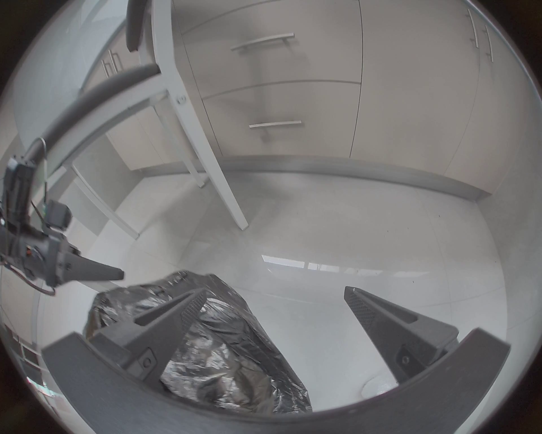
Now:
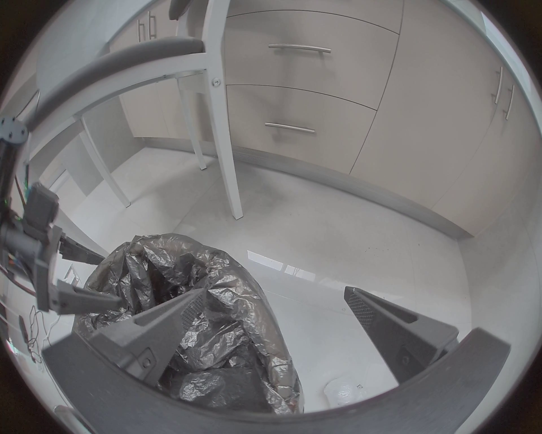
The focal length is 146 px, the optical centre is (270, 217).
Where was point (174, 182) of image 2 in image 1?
[177, 206]
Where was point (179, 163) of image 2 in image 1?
[178, 185]
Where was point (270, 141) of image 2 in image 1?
[260, 143]
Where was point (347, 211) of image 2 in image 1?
[355, 195]
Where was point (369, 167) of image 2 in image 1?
[368, 145]
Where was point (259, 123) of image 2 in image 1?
[244, 128]
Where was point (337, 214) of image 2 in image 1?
[345, 201]
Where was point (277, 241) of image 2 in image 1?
[288, 243]
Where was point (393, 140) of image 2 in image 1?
[385, 111]
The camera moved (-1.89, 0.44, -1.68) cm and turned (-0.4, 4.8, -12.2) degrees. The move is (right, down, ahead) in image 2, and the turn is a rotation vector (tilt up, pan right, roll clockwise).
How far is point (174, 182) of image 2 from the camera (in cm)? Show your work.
Match in image 1: (177, 206)
Lens distortion: too large to triangulate
Estimated depth ≈ 54.9 cm
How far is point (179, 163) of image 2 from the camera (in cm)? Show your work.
Match in image 1: (178, 185)
Lens distortion: too large to triangulate
Estimated depth ≈ 64.2 cm
